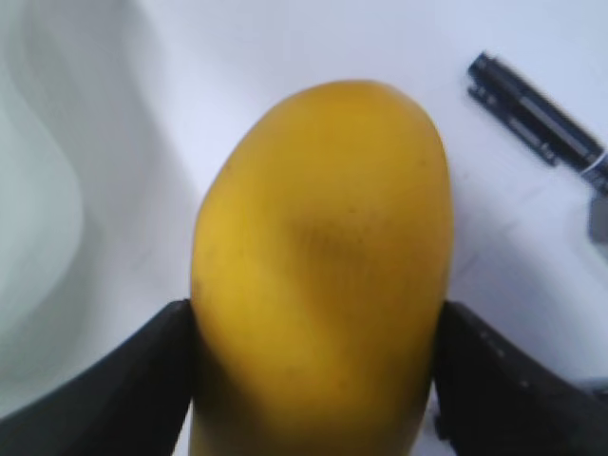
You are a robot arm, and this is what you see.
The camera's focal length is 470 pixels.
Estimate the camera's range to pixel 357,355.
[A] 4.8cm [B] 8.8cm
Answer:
B
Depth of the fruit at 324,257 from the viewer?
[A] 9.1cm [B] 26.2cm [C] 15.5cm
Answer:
A
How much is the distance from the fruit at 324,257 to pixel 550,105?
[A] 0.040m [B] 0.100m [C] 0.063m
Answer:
B
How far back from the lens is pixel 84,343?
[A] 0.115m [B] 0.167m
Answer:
B
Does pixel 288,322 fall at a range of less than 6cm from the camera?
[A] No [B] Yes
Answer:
A
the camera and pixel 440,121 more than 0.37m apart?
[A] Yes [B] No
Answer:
B
